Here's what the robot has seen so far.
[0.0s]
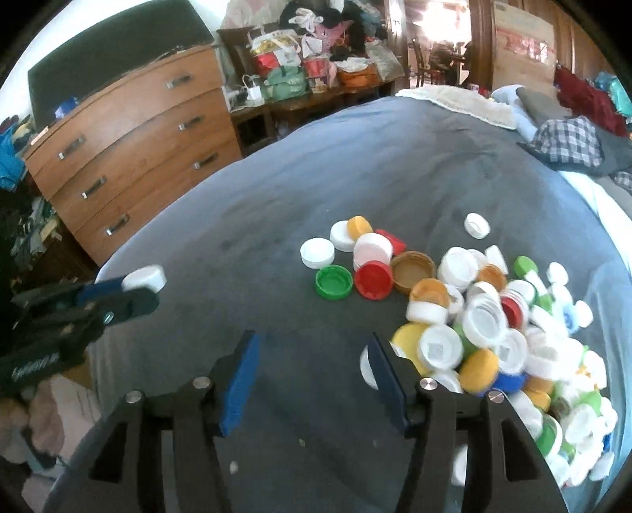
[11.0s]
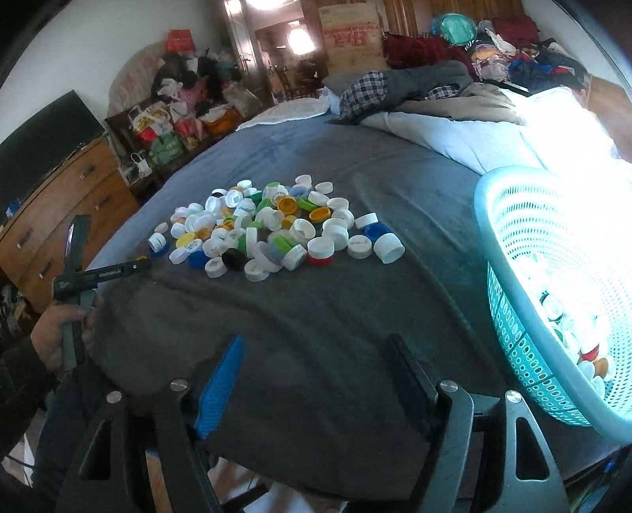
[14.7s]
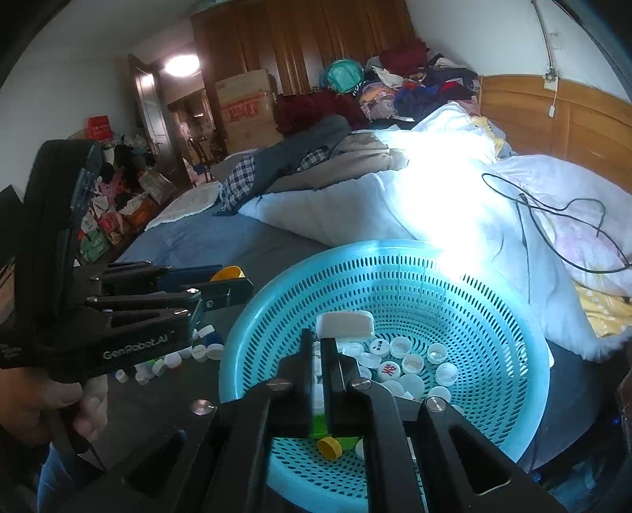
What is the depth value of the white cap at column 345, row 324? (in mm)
130
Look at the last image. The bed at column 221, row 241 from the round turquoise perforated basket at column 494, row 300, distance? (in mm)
702
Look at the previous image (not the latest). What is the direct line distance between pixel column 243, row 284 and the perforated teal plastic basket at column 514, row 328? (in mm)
275
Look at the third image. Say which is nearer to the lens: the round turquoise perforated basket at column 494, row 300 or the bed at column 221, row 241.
round turquoise perforated basket
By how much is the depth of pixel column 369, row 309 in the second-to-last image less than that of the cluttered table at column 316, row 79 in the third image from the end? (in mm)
770
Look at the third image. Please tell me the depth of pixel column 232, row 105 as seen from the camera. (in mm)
1410
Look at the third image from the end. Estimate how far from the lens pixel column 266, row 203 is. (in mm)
279
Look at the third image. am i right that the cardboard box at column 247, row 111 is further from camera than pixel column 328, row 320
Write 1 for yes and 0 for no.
1
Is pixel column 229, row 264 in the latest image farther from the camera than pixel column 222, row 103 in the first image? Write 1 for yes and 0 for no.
0
